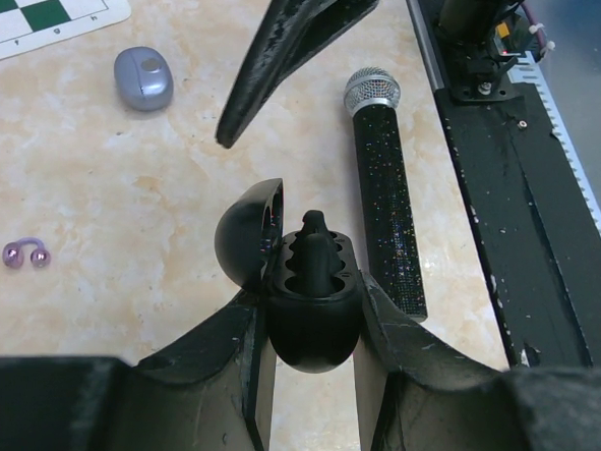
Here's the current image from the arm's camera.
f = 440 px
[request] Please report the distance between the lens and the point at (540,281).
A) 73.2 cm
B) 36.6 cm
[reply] B)
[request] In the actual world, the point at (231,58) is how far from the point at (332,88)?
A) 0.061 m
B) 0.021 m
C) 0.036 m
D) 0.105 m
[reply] D)
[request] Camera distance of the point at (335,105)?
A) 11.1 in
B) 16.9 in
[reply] B)
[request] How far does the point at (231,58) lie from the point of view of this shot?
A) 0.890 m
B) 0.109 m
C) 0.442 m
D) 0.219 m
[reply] C)
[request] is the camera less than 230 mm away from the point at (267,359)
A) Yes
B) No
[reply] A)
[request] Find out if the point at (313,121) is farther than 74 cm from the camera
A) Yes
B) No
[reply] B)
